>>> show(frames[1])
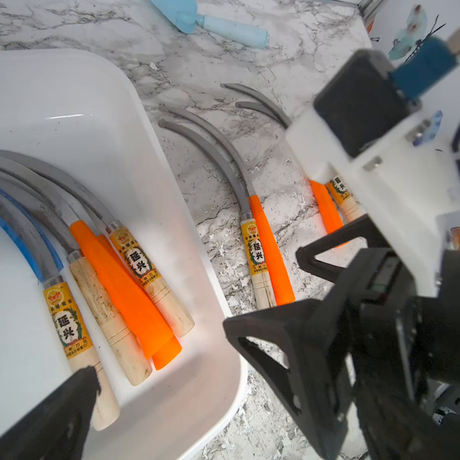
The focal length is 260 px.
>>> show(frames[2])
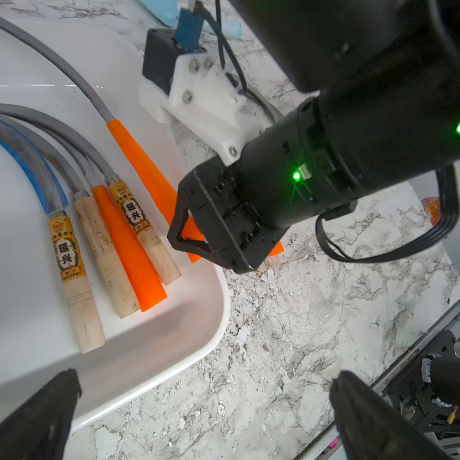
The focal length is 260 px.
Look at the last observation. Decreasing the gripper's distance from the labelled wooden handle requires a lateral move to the left.
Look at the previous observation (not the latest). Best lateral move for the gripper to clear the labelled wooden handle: right.
